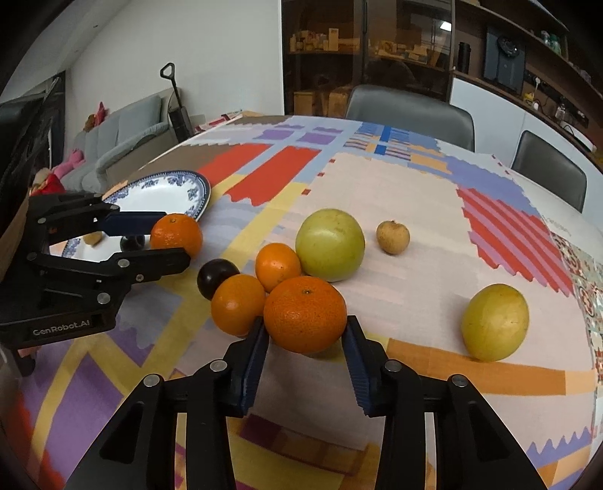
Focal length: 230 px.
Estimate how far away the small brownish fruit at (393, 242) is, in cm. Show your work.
True span: about 2.7 cm
Edges: (393, 220), (393, 255)
Span in pixels = 255 - 220 = 35 px
Depth = focal length * true span / span in pixels = 230 * 2.7 / 35 = 17.7 cm
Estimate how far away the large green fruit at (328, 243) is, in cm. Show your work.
True span: about 4.5 cm
Edges: (297, 232), (363, 256)
Span in pixels = sqrt((363 - 297)^2 + (256 - 232)^2) = 70 px
Depth = focal length * true span / span in pixels = 230 * 4.5 / 70 = 14.8 cm
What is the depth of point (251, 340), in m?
0.093
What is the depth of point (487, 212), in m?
0.234
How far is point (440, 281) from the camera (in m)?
0.162
